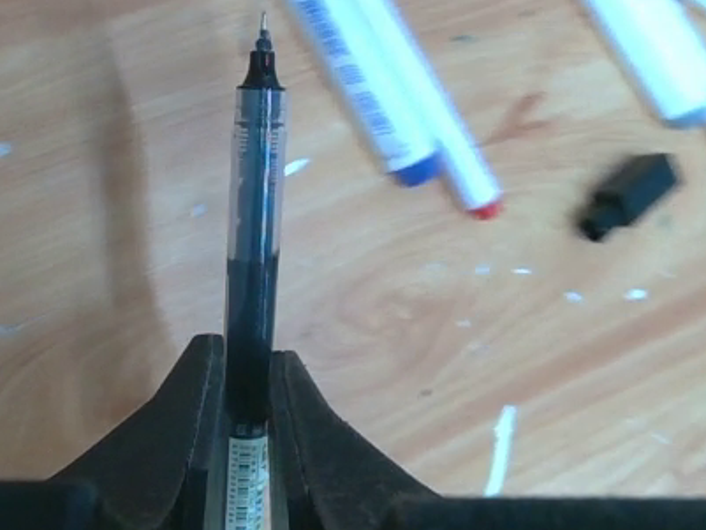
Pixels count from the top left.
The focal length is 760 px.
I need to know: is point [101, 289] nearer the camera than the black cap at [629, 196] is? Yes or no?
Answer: Yes
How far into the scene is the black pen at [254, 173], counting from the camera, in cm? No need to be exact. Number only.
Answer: 13
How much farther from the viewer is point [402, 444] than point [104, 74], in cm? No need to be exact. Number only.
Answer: 4
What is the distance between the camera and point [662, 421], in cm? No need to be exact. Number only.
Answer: 26
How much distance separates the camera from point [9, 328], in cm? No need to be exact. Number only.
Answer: 16
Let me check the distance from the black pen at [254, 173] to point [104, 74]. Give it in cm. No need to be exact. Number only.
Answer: 6
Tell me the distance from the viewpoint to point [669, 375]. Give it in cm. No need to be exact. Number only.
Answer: 26
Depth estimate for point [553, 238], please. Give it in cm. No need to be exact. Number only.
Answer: 24
